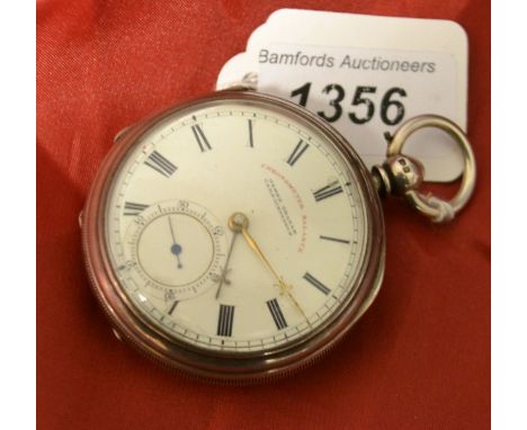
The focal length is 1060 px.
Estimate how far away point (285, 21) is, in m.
0.207
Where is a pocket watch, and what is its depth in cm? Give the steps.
Location: (243, 232)
Edge pixels: (88, 272), (473, 171)
Size in pixels = √((473 − 88)² + (272 − 171)²) = 398 px
Actual size ≈ 6.9 cm
Depth = focal length × actual size ÷ size in pixels = 1060 × 6.9 ÷ 398 = 18.4 cm
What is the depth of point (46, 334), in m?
0.184
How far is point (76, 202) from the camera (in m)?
0.193
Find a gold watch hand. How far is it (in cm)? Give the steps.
Location: (242, 229)
Edge pixels: (233, 214), (306, 319)
Size in pixels = √((306 − 233)² + (319 − 214)²) = 128 px
Actual size ≈ 2.2 cm
Depth = focal length × actual size ÷ size in pixels = 1060 × 2.2 ÷ 128 = 18.2 cm
